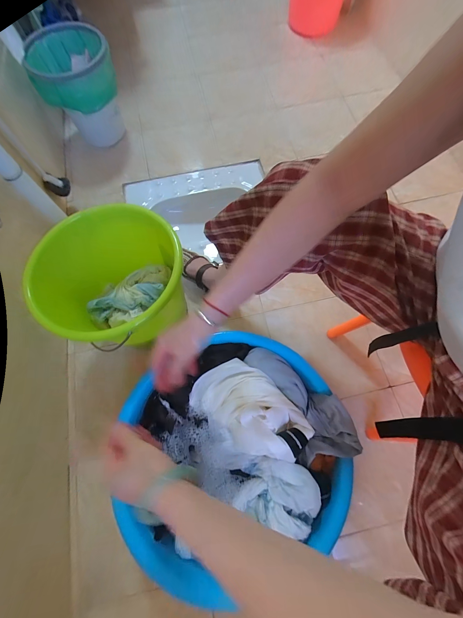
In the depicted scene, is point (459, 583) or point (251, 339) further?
point (251, 339)

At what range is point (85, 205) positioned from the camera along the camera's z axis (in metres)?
0.92

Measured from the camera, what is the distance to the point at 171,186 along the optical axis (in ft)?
3.14

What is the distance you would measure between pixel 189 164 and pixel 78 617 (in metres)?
1.40

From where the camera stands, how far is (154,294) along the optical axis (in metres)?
0.65

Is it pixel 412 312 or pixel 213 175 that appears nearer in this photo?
pixel 412 312

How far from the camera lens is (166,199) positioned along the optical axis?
950 millimetres

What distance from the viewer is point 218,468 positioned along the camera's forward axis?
20.86 inches

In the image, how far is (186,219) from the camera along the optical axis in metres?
1.01

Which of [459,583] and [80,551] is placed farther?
[80,551]

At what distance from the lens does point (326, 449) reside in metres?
0.50

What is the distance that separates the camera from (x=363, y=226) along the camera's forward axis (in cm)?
34.9

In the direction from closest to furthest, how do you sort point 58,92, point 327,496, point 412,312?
point 412,312, point 327,496, point 58,92

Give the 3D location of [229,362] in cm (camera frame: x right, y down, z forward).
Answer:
(-0.6, 12.5, 57.5)

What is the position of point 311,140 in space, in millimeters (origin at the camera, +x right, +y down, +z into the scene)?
(346, -729, 1066)

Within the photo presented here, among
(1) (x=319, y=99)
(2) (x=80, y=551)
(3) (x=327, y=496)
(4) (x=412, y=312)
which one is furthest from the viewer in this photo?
(1) (x=319, y=99)

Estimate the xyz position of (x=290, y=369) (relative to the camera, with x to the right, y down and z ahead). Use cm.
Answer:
(13.4, 13.9, 56.2)

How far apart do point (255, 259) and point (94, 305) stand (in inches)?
19.38

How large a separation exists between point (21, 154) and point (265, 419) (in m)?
0.99

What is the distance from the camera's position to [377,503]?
627 mm

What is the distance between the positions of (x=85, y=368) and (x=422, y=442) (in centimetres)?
82.6

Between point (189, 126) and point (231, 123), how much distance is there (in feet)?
0.60

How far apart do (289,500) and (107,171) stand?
47.74 inches
